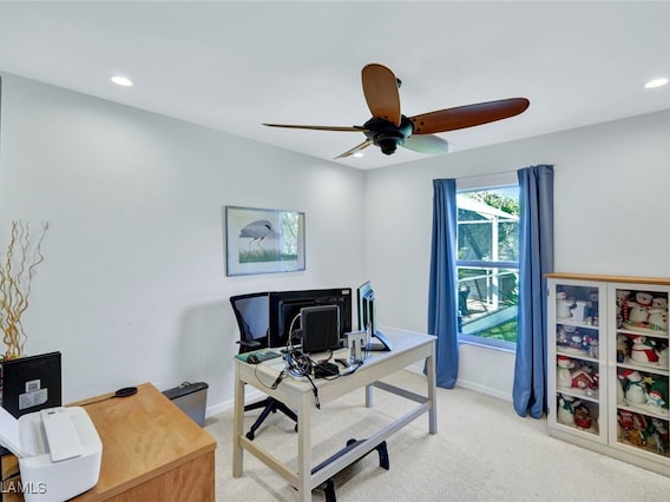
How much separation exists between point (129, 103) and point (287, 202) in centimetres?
158

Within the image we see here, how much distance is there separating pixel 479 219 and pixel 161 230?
10.1 feet

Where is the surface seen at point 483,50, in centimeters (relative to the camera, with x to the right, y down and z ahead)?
(78, -105, 171)

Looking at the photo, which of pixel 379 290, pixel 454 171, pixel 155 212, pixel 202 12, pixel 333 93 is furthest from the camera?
pixel 379 290

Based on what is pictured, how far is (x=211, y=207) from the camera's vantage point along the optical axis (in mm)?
2965

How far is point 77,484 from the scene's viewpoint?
1020 mm

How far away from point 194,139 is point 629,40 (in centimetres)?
294

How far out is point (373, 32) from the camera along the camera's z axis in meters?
1.59

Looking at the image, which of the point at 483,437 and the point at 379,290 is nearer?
the point at 483,437

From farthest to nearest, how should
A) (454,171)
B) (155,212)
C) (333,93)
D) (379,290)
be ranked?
(379,290)
(454,171)
(155,212)
(333,93)

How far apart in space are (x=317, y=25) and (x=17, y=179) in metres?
2.03

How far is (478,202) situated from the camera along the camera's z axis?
11.7 ft

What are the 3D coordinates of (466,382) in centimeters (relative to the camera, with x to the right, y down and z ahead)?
(141, 141, 352)

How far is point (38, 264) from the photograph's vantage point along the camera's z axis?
2.14 metres

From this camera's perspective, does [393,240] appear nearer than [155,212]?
No

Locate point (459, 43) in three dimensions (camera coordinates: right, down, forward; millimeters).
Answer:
(629, -1051, 1656)

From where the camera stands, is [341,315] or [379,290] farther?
[379,290]

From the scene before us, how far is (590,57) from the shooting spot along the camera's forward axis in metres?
1.76

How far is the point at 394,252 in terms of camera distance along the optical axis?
416 cm

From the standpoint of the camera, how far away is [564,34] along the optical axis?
158 cm

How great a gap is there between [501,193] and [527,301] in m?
1.12

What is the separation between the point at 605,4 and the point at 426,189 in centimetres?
247

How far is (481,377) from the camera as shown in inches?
134
